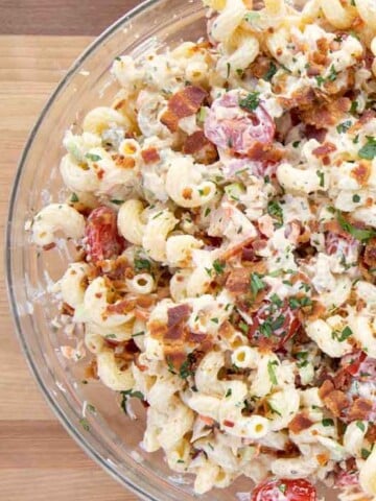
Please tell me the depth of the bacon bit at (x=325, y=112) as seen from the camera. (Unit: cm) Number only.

51.8

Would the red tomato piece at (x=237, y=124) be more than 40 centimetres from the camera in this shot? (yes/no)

Yes.

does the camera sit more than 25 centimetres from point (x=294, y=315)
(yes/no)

Yes.

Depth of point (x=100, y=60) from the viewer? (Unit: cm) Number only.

58.7

